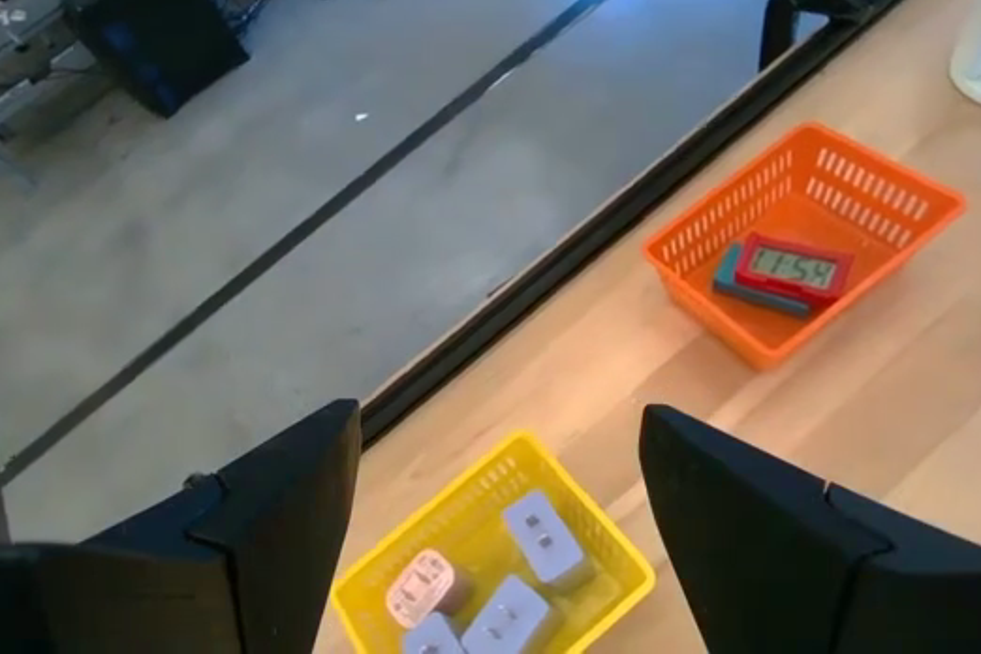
To be level with the red-framed digital clock @ (x=792, y=267), the gripper must still advance 28.2 centimetres.
Looking down the gripper's axis, the fingertips are behind the orange tray @ (x=891, y=196) by 29.3 centimetres.
Horizontally, the orange tray @ (x=891, y=196) is offset from the gripper to the right.
